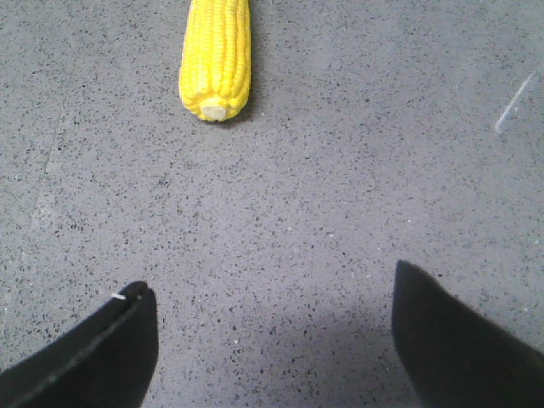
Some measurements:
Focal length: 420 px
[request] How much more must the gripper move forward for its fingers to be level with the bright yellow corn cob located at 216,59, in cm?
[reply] Around 21.0 cm forward.
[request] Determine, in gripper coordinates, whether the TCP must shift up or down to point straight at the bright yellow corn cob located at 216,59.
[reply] It's up in the gripper's frame.
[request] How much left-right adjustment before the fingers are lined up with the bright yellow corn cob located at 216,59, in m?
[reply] My estimate is 0.042 m to the left.
